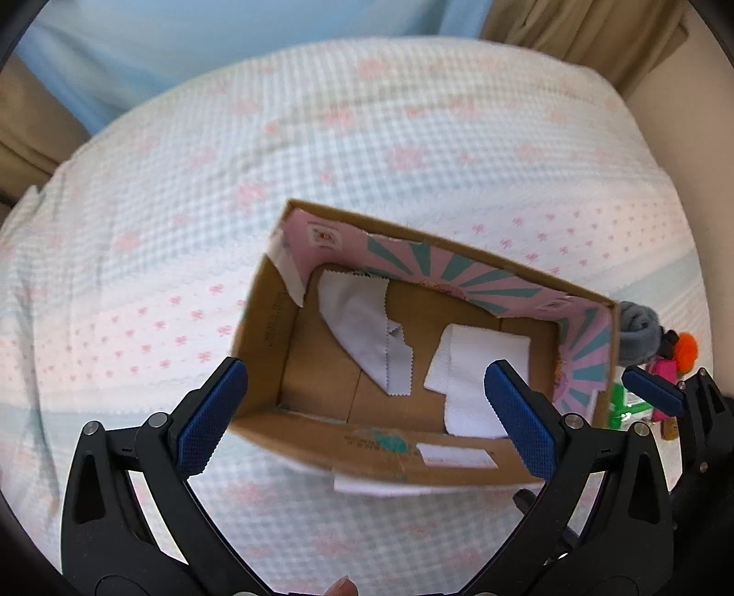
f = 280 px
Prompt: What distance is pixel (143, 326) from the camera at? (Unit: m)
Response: ~0.264 m.

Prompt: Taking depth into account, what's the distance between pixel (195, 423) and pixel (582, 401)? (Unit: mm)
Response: ~300 mm.

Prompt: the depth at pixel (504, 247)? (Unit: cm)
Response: ~30.2 cm.

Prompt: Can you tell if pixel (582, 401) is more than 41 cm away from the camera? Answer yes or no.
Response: No.

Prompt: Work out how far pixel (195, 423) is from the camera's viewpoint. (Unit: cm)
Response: ~6.7 cm.

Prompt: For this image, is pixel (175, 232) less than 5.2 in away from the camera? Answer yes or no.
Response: No.

